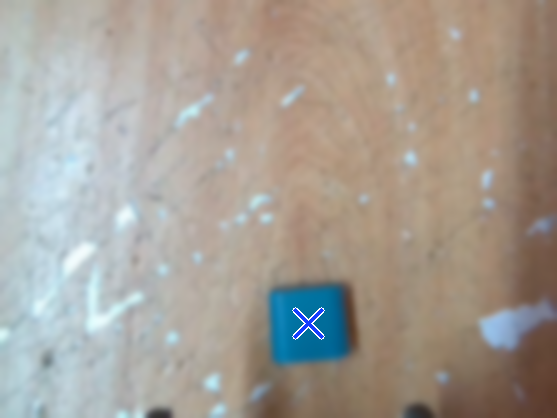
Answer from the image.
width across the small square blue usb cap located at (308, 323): 0.021 m
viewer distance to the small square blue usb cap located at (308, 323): 0.121 m
